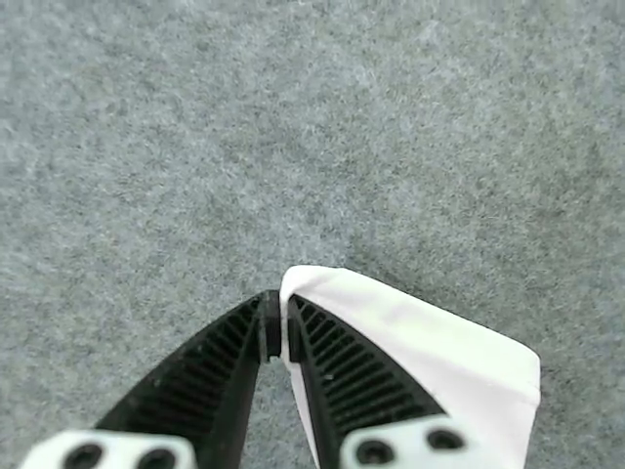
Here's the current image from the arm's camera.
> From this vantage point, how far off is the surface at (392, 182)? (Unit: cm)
17
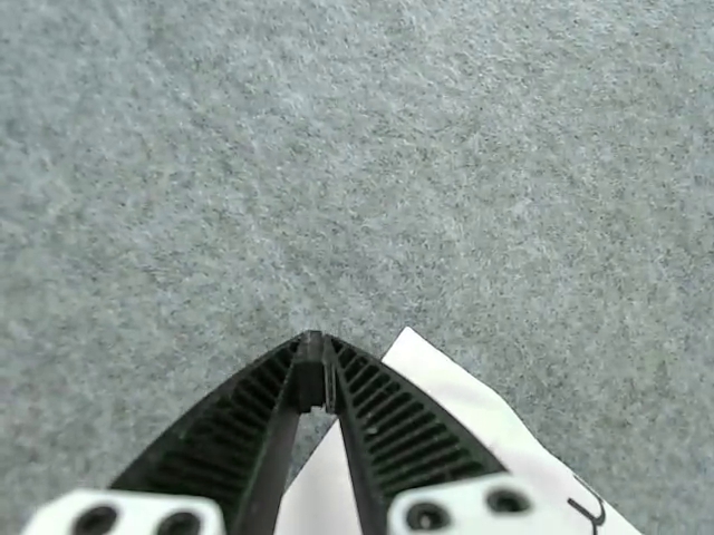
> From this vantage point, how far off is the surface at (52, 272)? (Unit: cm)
15
